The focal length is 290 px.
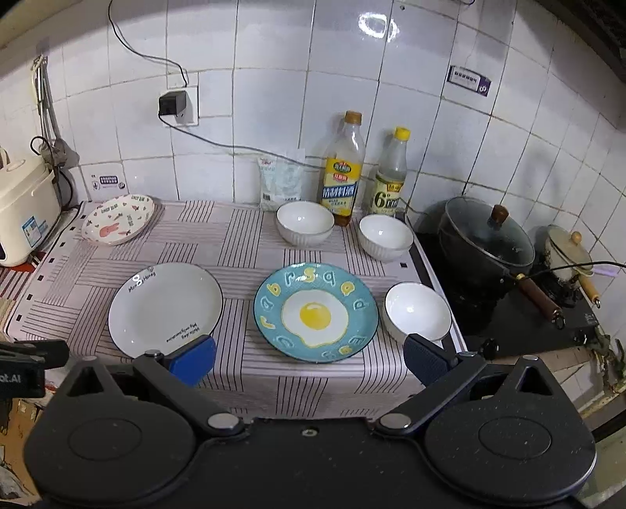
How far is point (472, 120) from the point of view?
57.1cm

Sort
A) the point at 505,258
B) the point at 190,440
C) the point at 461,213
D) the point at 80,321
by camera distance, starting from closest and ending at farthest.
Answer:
the point at 190,440 → the point at 80,321 → the point at 505,258 → the point at 461,213

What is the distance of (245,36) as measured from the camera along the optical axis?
1.385 ft

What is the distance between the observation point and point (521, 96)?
507mm

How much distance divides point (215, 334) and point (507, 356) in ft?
2.10

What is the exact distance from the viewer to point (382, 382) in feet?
1.41

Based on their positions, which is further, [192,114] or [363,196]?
[363,196]

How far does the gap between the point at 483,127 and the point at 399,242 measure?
0.39m

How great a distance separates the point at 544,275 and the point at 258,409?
34.47 inches

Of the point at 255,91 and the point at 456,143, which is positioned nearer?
the point at 255,91

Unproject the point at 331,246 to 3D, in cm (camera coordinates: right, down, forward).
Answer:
(4.0, -5.2, 61.7)

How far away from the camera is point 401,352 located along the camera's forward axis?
443 mm

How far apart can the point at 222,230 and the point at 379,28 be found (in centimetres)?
55.5

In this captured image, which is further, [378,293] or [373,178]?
[373,178]

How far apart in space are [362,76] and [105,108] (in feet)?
1.96

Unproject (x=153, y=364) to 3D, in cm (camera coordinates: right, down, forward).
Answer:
(-5.1, 3.0, 8.0)

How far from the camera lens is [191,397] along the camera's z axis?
6.4 cm

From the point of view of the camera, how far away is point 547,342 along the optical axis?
1.992 feet

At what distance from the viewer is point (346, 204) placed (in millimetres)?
634

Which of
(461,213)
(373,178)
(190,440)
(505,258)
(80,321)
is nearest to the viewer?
(190,440)

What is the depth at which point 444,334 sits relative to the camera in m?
0.41

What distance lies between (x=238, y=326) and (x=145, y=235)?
338mm

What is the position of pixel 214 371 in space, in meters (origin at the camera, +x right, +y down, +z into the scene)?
(-0.144, 0.147, 0.390)
